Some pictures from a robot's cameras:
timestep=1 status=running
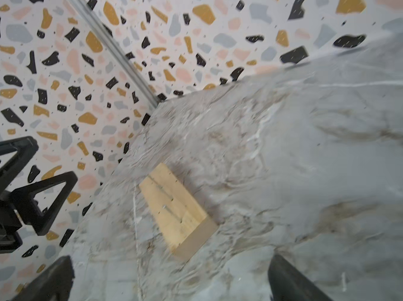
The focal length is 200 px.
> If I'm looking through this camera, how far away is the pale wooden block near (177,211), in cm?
approximately 35.0 cm
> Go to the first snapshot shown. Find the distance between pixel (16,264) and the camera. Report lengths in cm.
approximately 50.4 cm
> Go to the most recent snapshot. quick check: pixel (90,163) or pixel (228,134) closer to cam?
pixel (228,134)
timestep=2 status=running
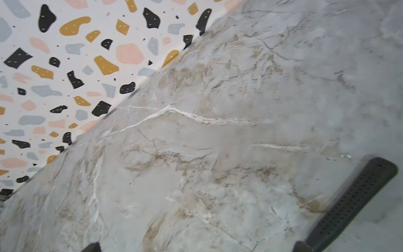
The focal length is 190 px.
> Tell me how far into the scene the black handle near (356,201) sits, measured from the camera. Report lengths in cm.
approximately 18.5 cm
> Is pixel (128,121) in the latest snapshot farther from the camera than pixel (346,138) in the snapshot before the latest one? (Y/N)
Y
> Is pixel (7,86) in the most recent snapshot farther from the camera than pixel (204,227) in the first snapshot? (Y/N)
Y
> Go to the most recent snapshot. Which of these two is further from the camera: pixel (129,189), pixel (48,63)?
pixel (48,63)
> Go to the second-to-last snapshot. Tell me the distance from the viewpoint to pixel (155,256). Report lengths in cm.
approximately 36.2 cm
